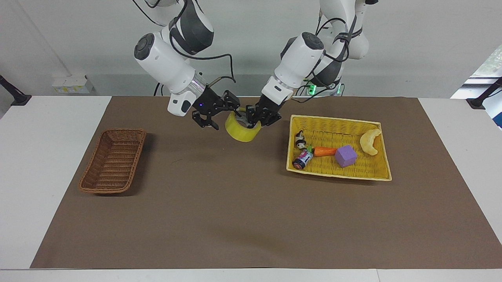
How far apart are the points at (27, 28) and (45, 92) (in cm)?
60.2
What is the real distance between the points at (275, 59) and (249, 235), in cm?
137.2
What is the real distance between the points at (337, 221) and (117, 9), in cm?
170.2
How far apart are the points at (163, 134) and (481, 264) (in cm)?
128.2
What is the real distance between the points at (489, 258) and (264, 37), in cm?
157.2
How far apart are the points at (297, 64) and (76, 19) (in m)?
1.635
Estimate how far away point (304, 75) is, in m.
0.657
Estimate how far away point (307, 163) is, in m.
0.968
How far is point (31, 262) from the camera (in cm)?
78.2
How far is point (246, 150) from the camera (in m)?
1.051
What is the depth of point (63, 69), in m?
1.815
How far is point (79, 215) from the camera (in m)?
0.873
